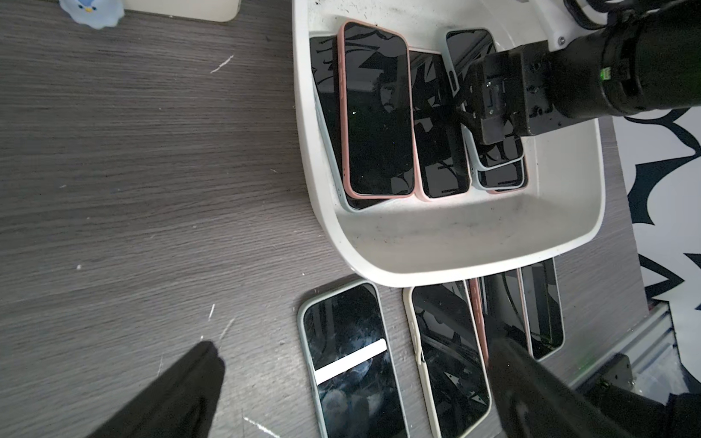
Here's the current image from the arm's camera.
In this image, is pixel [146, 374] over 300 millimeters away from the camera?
No
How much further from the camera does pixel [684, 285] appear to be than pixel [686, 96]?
388 millimeters
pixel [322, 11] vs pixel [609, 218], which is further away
Pixel [609, 218]
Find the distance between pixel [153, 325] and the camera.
190 millimeters
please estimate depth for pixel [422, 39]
307 millimeters
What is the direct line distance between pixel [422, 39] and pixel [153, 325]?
346 millimeters
